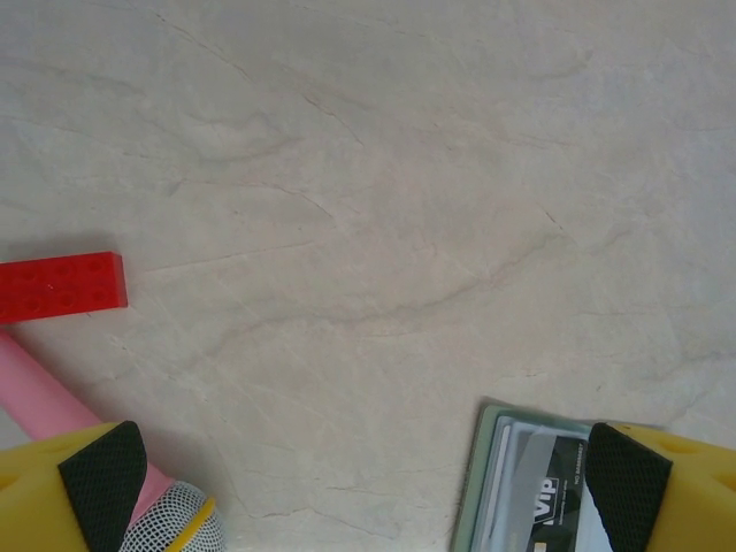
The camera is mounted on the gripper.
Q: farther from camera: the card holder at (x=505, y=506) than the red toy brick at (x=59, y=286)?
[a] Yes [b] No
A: [a]
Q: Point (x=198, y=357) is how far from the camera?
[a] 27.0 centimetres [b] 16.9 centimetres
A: [a]
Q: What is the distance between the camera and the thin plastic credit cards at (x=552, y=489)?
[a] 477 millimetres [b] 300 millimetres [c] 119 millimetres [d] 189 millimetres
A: [b]
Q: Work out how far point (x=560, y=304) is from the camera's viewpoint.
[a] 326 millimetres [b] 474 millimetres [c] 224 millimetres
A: [a]
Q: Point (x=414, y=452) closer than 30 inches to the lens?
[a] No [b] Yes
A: [b]
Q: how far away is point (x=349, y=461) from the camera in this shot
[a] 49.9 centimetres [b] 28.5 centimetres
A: [b]
